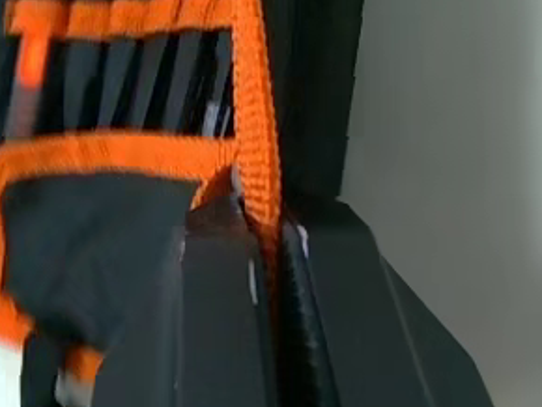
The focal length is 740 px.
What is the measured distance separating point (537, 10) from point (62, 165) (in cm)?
11.8

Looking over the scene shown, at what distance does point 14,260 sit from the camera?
19.6 centimetres

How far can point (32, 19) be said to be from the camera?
0.652 feet

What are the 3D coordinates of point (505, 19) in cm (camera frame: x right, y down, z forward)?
(4.3, -3.4, 13.8)

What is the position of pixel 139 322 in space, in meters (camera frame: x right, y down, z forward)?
(-0.012, 0.011, 0.067)

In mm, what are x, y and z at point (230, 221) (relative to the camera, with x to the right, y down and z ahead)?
(-4, 2, 79)

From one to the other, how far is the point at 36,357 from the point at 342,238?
135 millimetres

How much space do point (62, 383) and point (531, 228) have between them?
119mm

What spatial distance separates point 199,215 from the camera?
0.080 m

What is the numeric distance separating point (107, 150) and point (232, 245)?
0.115m

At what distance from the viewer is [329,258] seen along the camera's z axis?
72 millimetres

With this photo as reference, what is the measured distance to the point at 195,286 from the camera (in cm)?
6.8

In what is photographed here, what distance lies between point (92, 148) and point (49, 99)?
25 millimetres

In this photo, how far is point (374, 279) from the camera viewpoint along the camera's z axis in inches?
2.79

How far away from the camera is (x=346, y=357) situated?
0.064 metres

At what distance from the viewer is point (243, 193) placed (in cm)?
8.6

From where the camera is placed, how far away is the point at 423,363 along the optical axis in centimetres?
6.6
